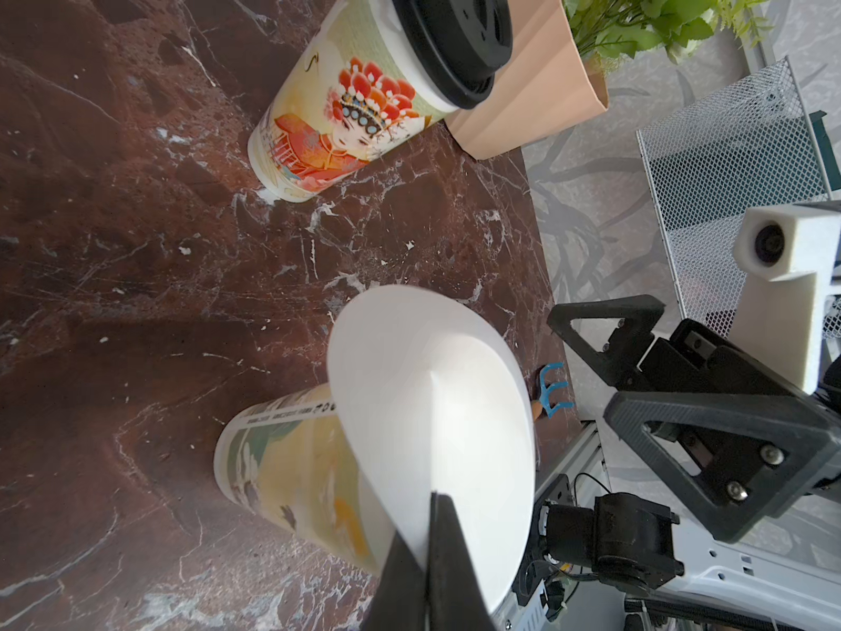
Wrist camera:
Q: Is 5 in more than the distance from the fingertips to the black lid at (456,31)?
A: no
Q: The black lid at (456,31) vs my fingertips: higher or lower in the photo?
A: higher
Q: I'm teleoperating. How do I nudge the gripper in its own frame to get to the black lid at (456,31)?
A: right 0.5 in / up 4.8 in / forward 5.3 in
